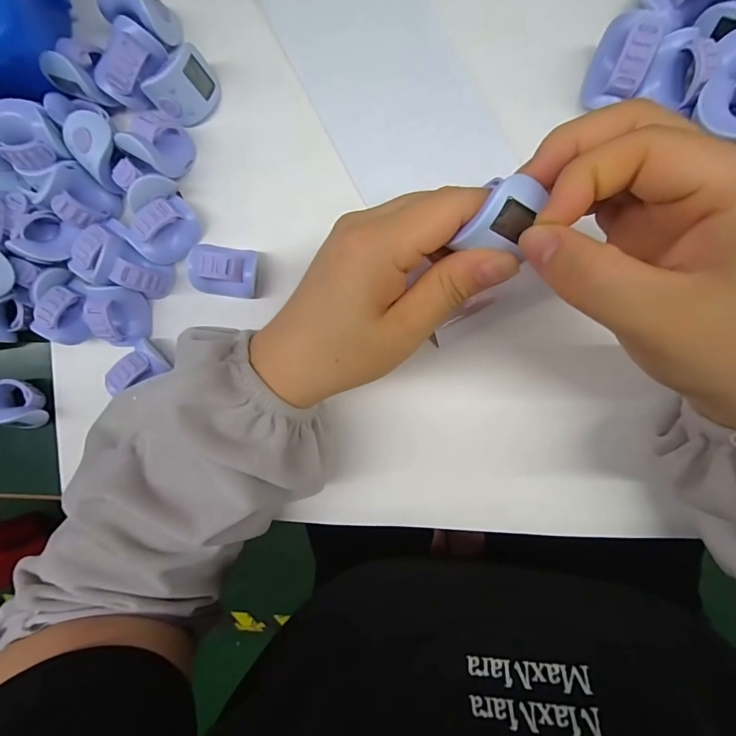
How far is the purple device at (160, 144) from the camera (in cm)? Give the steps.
Edges: (129, 122), (194, 161)
True size: about 4.5 cm
Apparent size = sqrt((194 - 129)^2 + (161 - 122)^2) = 76 px
Focal length: about 390 px
Depth = focal length * true size / apparent size = 390 * 4.5 / 76 = 23.1 cm
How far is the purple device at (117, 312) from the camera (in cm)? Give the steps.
Edges: (83, 315), (152, 315)
True size: about 4.4 cm
Apparent size = 152 - 83 = 69 px
Depth = focal length * true size / apparent size = 390 * 4.4 / 69 = 24.9 cm
